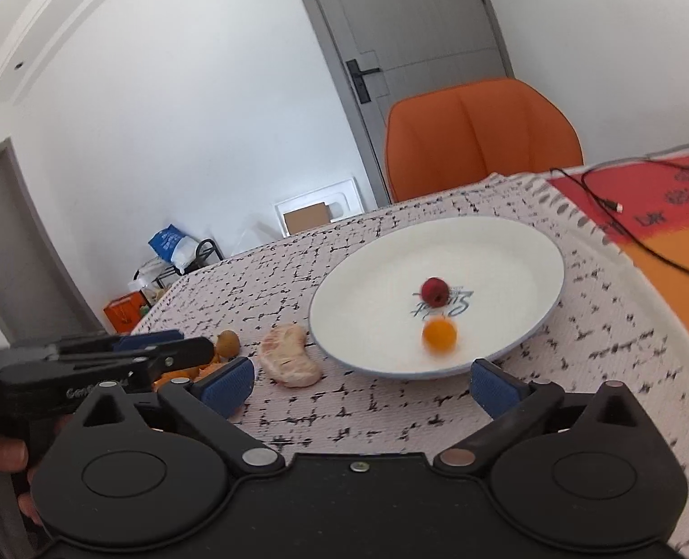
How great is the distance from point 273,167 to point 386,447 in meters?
1.741

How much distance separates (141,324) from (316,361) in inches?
15.67

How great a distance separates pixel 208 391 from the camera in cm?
9.2

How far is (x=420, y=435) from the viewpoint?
0.600 feet

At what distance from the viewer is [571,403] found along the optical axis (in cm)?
7.1

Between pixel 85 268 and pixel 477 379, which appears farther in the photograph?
pixel 85 268

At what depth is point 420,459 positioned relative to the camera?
0.057 metres

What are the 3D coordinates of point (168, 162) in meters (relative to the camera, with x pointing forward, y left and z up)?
(1.748, 1.070, 0.699)

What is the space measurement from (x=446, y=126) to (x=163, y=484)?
804 mm

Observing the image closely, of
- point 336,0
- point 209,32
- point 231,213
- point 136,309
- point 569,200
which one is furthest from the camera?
point 136,309

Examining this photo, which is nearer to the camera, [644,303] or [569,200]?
[644,303]

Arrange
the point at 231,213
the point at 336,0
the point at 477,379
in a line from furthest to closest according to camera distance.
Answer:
the point at 231,213
the point at 336,0
the point at 477,379

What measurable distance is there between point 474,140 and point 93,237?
2.616 m

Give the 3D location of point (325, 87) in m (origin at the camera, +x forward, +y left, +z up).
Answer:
(1.480, 0.105, 0.951)

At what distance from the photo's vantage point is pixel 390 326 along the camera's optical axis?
0.276 m

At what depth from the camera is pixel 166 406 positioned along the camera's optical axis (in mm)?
74

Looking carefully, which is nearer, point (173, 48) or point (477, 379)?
point (477, 379)

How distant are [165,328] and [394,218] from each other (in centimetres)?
37.8

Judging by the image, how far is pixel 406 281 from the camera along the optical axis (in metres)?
0.319

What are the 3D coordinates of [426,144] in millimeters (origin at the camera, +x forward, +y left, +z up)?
(690, -180, 299)

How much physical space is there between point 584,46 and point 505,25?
658mm

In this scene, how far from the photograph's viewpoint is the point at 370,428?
0.200 meters

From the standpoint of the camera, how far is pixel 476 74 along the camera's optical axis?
4.414 feet
